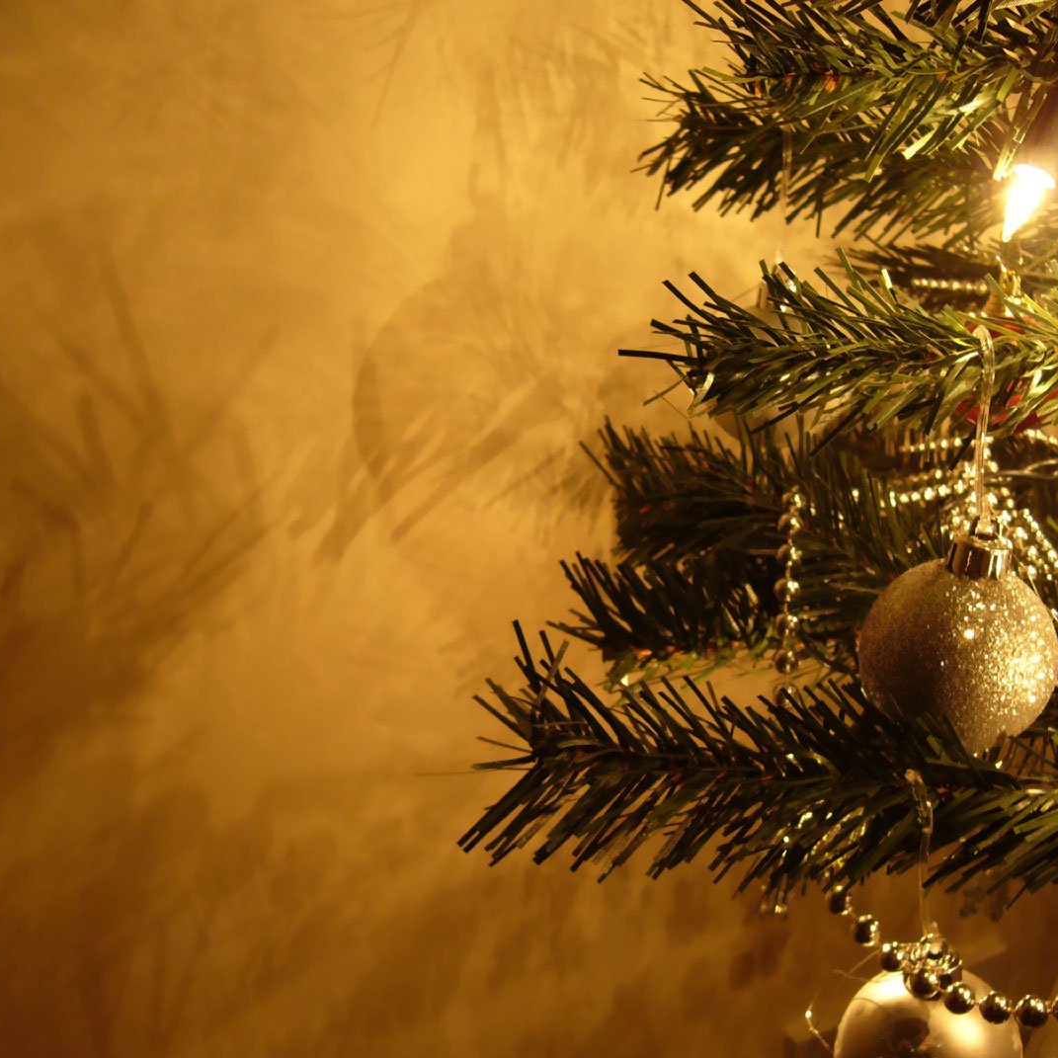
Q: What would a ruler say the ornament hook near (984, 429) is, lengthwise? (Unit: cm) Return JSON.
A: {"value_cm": 6}
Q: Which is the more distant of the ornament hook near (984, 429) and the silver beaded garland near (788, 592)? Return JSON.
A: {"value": "silver beaded garland"}
